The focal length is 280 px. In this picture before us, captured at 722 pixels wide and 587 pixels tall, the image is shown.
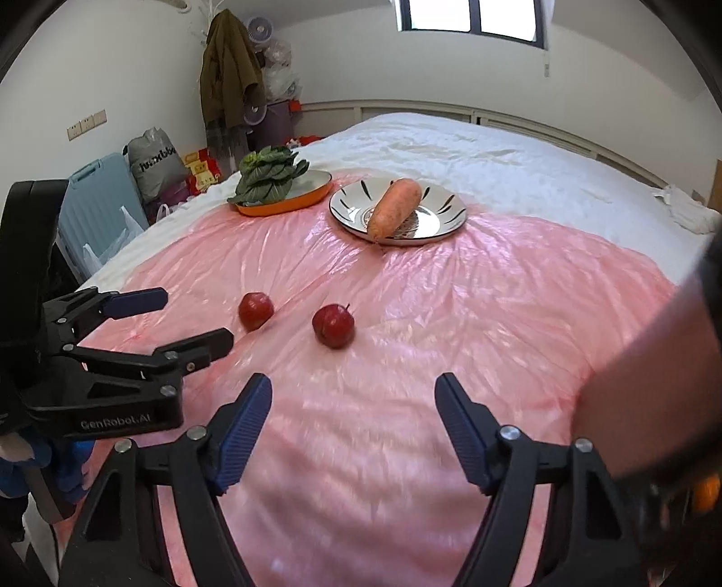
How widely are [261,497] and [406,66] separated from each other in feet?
6.595

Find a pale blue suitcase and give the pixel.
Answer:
[97,203]

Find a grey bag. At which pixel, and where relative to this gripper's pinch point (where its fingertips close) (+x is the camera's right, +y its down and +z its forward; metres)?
(155, 163), offset (-1.001, -0.740, 0.882)

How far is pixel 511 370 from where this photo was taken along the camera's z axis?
182 millimetres

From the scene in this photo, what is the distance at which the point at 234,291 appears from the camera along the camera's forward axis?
0.263 m

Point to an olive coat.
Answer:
(230, 76)

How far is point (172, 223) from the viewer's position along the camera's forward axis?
0.413 m

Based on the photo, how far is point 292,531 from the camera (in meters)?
0.117

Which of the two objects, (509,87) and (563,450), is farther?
(509,87)

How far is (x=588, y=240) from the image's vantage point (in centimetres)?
29.1

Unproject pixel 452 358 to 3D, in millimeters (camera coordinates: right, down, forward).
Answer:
(74, 42, 196)

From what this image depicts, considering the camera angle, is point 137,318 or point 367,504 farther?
point 137,318

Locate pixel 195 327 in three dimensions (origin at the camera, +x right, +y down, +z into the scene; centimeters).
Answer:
(-15.0, 2.4, 23.3)

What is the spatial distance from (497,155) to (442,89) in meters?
1.151

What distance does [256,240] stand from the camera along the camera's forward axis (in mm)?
319

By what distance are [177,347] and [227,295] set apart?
5.63 inches

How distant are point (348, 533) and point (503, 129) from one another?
1.927m

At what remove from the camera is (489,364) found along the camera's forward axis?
0.617 feet

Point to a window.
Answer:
(469,17)

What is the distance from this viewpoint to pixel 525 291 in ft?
0.771

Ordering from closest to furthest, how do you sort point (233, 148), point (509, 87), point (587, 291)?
point (587, 291) → point (509, 87) → point (233, 148)
